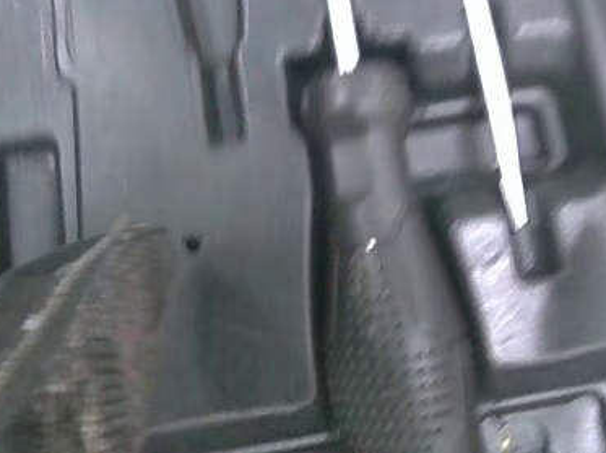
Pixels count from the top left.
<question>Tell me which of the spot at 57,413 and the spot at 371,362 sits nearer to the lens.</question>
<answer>the spot at 57,413</answer>
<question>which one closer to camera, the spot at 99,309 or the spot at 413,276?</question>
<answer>It's the spot at 99,309.</answer>
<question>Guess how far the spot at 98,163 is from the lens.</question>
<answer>It's roughly 4.7 inches from the lens.</answer>
